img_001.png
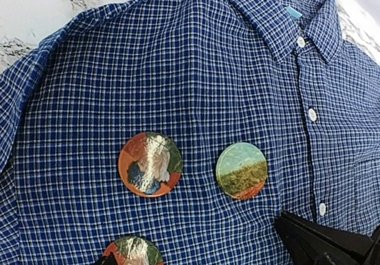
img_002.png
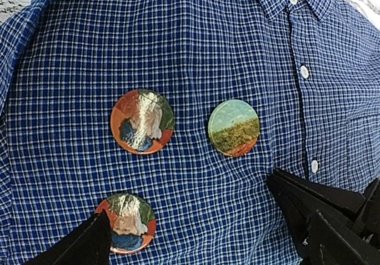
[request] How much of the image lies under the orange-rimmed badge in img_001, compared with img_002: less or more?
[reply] Less
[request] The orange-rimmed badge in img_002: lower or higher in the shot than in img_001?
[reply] Higher
